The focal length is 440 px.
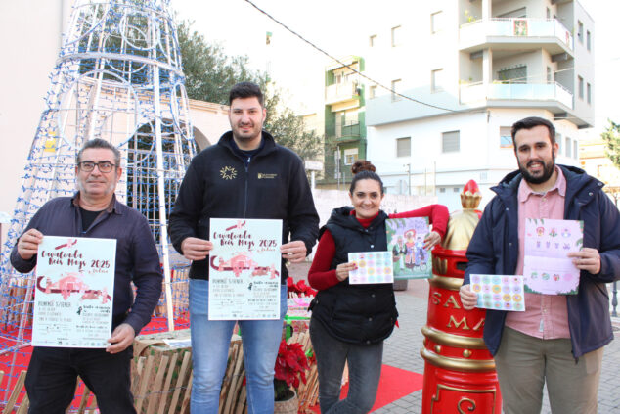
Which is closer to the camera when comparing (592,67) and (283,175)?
(283,175)

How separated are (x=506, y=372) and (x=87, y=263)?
2.28 meters

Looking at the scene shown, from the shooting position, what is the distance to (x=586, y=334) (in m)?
2.17

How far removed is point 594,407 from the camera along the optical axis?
87.6 inches

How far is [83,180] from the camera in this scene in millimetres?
2352

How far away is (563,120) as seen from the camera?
25734mm

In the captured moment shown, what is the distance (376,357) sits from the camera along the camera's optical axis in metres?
2.77

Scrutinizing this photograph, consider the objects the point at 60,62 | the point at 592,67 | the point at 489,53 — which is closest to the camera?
the point at 60,62

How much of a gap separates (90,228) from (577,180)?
2.54 m

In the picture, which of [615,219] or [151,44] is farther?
[151,44]

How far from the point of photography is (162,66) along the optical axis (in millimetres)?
5660

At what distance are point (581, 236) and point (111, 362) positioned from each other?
2.46 metres

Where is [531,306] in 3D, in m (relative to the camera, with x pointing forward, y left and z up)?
(2.32, -1.16, -0.52)

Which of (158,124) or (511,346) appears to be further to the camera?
(158,124)

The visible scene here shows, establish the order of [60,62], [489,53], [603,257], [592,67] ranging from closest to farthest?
[603,257] < [60,62] < [489,53] < [592,67]

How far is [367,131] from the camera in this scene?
29.3 metres

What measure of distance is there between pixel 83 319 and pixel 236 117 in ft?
4.30

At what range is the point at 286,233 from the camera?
2.64m

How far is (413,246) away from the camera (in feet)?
9.39

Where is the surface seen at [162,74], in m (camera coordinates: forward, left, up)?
(6.85, 2.28, 2.04)

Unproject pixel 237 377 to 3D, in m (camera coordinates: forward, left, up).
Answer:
(3.28, 0.54, -1.26)

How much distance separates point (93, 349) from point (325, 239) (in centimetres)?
147

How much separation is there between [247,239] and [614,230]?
189 centimetres
